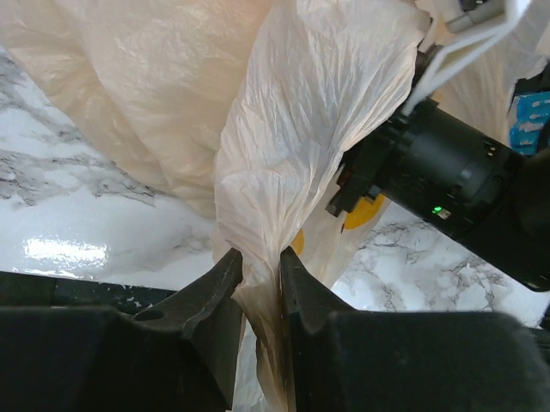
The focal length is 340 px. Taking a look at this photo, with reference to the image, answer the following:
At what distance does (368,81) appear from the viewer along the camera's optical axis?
0.466 feet

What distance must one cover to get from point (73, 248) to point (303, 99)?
0.226 metres

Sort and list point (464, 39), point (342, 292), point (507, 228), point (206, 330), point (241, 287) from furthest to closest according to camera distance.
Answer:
point (342, 292), point (507, 228), point (464, 39), point (241, 287), point (206, 330)

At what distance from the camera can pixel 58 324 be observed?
32 millimetres

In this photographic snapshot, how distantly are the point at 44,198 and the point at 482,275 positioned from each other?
49.7 cm

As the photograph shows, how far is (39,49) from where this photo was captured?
235 mm

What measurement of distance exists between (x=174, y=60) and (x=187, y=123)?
0.044 m

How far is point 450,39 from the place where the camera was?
0.138 metres

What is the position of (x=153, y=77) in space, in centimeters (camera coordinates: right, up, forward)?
(-8.8, 9.4, 23.7)

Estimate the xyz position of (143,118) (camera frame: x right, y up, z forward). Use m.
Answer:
(-0.097, 0.066, 0.243)

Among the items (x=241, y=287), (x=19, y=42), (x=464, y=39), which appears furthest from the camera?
(x=19, y=42)

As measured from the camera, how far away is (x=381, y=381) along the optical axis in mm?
29

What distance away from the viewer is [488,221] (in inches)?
6.45

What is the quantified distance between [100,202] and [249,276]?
20.2 centimetres

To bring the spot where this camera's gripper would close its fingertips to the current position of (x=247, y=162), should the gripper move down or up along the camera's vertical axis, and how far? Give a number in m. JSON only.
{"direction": "up", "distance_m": 0.039}

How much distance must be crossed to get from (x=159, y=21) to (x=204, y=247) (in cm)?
18.1

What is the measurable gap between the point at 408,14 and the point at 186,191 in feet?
0.643

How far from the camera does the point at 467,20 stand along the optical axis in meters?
0.128

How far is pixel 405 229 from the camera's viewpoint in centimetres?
38.6

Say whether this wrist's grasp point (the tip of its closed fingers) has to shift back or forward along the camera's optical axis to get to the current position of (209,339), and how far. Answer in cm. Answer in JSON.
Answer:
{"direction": "back", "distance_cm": 8.7}

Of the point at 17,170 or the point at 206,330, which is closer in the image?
the point at 206,330

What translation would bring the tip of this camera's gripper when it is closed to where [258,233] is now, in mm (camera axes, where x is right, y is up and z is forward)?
(-1, 10, -20)

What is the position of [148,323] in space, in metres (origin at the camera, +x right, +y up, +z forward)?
(-0.025, -0.022, 0.065)

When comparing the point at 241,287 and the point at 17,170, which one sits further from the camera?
the point at 17,170

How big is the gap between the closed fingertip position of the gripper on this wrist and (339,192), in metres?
0.073

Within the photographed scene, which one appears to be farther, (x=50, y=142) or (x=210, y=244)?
(x=210, y=244)

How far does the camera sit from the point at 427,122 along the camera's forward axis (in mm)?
168
